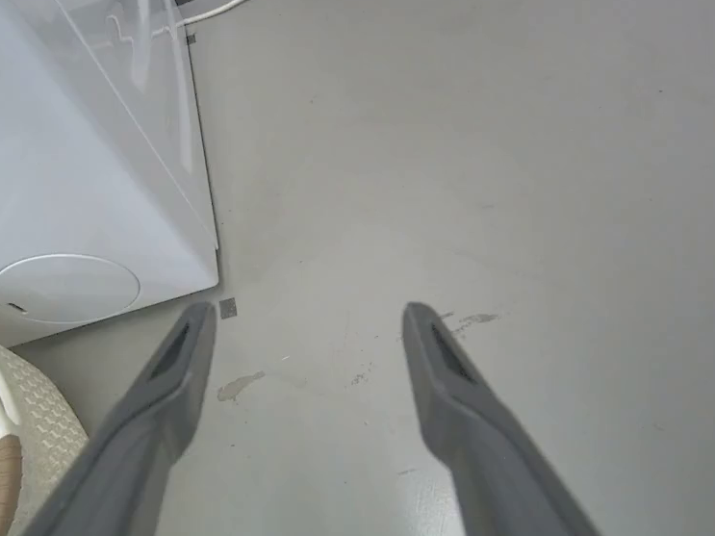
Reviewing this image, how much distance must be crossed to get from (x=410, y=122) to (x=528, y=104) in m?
0.125

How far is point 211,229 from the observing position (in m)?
0.454

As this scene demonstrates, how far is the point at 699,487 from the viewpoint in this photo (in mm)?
353

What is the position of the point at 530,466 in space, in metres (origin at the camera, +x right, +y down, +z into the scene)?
(0.026, 0.030, 0.073)

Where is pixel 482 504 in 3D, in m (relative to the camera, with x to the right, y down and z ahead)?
(0.018, 0.035, 0.071)

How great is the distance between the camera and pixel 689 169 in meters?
0.479

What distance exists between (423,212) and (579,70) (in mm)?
246

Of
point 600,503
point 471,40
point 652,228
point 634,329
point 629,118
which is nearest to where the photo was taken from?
point 600,503

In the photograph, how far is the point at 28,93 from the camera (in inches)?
8.62

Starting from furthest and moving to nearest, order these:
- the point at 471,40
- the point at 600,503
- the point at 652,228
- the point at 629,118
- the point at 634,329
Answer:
the point at 471,40 > the point at 629,118 > the point at 652,228 > the point at 634,329 > the point at 600,503

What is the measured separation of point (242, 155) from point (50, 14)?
1.073ft

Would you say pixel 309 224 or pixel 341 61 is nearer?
pixel 309 224

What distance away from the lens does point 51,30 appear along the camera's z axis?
8.60 inches

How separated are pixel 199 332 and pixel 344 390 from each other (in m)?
0.325

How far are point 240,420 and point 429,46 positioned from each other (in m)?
0.485

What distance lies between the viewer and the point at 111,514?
2.23 inches

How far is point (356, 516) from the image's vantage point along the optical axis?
35.4 centimetres

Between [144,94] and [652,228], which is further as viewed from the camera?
[652,228]

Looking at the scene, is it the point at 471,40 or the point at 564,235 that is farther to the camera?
the point at 471,40

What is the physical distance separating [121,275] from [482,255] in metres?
0.322

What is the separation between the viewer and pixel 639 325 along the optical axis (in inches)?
16.25

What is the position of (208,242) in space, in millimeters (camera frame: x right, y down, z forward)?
(-137, -23, 417)

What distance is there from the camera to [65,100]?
22.9cm
